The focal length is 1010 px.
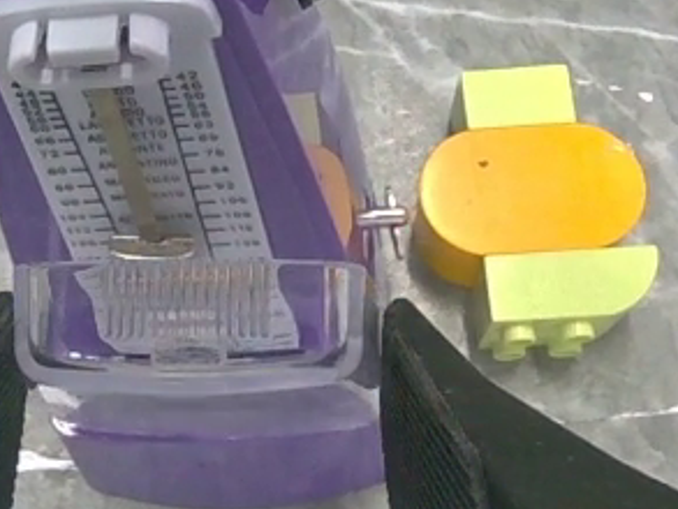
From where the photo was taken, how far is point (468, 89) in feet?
0.989

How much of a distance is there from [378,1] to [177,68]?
9.05 inches

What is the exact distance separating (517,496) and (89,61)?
76 mm

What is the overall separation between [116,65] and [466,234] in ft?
0.572

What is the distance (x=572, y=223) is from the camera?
0.944ft

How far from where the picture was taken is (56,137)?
13.5 cm

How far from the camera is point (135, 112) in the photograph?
0.436ft

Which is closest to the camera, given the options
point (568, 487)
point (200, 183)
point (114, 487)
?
point (568, 487)

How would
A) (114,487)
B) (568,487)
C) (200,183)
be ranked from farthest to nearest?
1. (114,487)
2. (200,183)
3. (568,487)

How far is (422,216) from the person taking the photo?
11.58 inches

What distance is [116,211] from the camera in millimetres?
146

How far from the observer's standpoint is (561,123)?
11.70 inches

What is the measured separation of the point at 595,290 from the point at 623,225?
0.82 inches

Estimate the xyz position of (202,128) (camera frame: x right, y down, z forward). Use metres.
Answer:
(-0.019, -0.017, 0.137)

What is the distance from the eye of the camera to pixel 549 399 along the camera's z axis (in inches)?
11.99

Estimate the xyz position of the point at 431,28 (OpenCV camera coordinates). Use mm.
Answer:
(31, -77, 343)

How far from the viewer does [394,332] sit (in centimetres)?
13.3

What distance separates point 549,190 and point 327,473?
3.95 inches

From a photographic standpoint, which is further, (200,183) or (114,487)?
(114,487)

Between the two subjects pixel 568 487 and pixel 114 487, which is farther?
pixel 114 487

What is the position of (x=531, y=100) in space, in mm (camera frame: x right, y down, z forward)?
(56, -46, 300)
